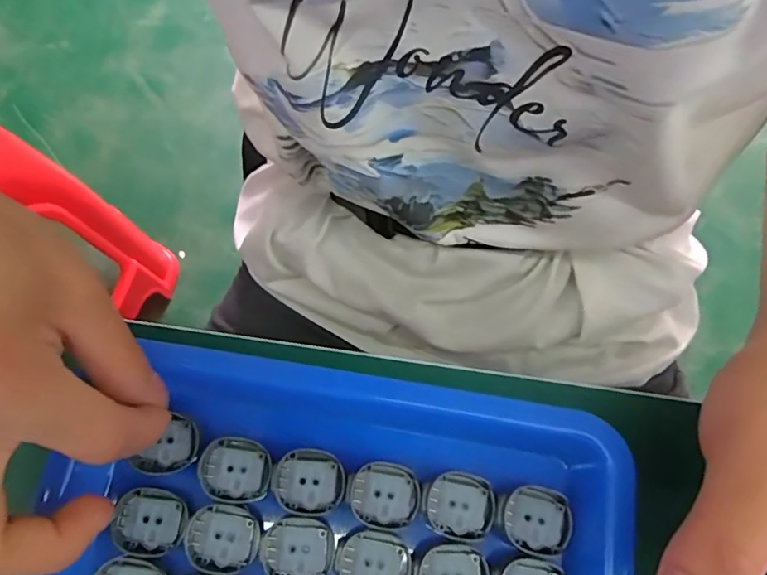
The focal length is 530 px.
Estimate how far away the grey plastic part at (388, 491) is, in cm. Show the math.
Edges: (348, 495), (419, 495)
Real span ≈ 2.8 cm
Span in the image = 419 − 348 = 71 px
Depth = focal length × real span / span in the image = 530 × 2.8 / 71 = 20.9 cm
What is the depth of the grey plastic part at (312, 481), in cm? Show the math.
Edges: (272, 481), (344, 481)
Real span ≈ 2.9 cm
Span in the image = 344 − 272 = 72 px
Depth = focal length × real span / span in the image = 530 × 2.9 / 72 = 21.3 cm
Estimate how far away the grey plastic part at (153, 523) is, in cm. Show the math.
Edges: (111, 524), (185, 523)
Real span ≈ 2.9 cm
Span in the image = √((185 − 111)² + (524 − 523)²) = 74 px
Depth = focal length × real span / span in the image = 530 × 2.9 / 74 = 20.8 cm
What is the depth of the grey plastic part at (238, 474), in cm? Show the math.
Edges: (197, 468), (271, 468)
Real span ≈ 3.0 cm
Span in the image = 271 − 197 = 74 px
Depth = focal length × real span / span in the image = 530 × 3.0 / 74 = 21.5 cm
